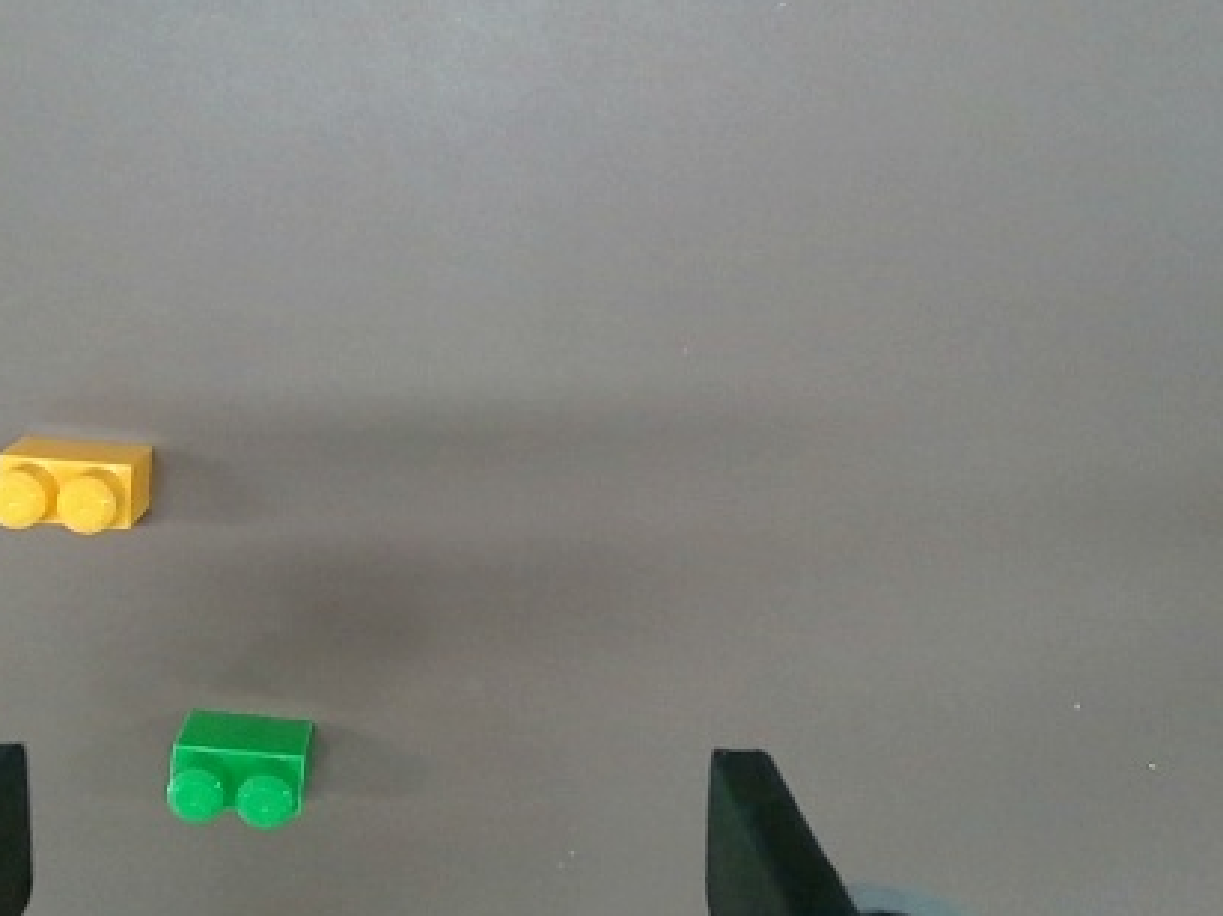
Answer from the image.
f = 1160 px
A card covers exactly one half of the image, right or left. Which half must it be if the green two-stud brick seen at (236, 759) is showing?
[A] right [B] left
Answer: A
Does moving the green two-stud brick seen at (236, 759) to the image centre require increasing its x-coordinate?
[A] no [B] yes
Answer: B
